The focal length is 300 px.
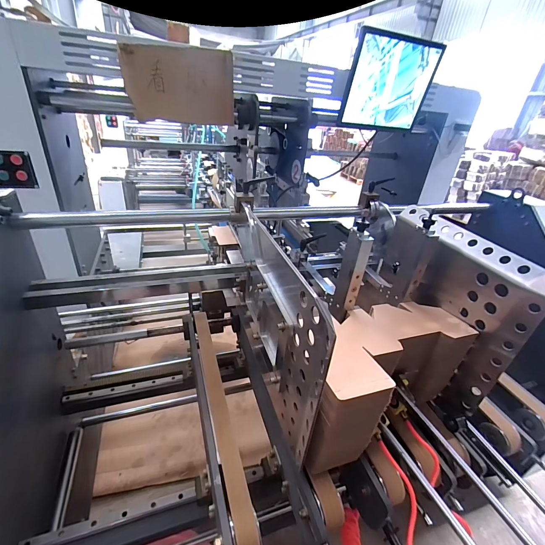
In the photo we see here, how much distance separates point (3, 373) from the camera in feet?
2.044

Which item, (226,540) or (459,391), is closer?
(226,540)

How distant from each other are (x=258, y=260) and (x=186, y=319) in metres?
0.430

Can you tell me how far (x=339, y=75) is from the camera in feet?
3.953

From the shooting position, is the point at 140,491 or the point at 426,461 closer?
the point at 426,461

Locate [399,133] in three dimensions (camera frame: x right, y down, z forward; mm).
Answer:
(586, -640, 1367)

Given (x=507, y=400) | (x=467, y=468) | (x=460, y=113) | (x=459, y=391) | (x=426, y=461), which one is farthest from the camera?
(x=460, y=113)

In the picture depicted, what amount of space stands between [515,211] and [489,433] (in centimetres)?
65.7

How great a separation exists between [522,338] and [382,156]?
46.36 inches

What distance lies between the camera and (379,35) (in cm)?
88.3

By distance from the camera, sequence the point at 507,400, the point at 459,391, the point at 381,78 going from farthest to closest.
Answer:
the point at 381,78 > the point at 507,400 > the point at 459,391

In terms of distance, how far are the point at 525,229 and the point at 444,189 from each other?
48.2cm

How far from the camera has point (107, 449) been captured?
1291 mm

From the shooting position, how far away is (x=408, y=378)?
2.290 feet

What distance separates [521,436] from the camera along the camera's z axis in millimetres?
681

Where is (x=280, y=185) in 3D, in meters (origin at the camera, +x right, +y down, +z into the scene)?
(0.034, -0.384, 1.313)

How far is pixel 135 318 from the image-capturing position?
1.188m

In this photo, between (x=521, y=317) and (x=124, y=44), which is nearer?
(x=521, y=317)

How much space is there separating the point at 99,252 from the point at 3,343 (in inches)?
35.56

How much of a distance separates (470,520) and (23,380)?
4.678 ft

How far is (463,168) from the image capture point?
2387 mm

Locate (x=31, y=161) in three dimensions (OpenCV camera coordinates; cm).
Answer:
(-76.8, -35.5, 94.7)

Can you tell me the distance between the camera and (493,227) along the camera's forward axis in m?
1.000
